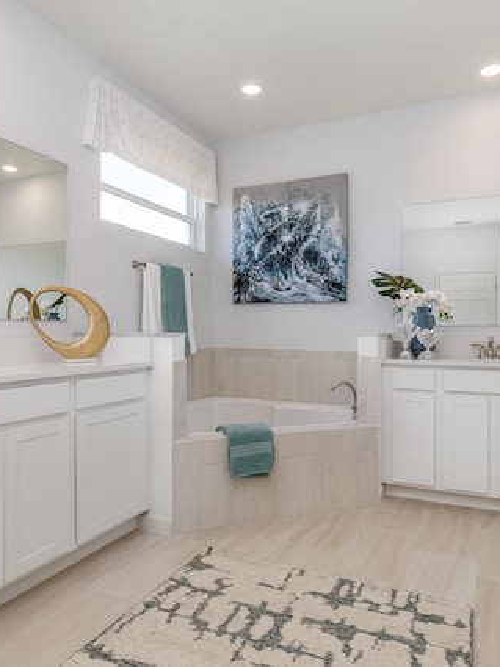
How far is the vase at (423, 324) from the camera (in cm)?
330.5
